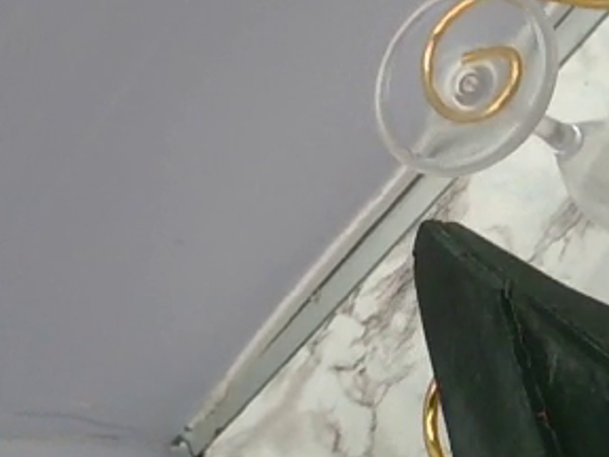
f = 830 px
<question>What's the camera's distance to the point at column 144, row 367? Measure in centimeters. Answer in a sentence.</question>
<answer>The point at column 144, row 367 sits about 66.6 cm away.</answer>
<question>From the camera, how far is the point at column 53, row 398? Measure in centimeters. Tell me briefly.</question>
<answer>Depth: 64.1 cm.</answer>
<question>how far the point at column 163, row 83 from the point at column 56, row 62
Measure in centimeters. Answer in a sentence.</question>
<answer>It comes to 6.8 cm.</answer>
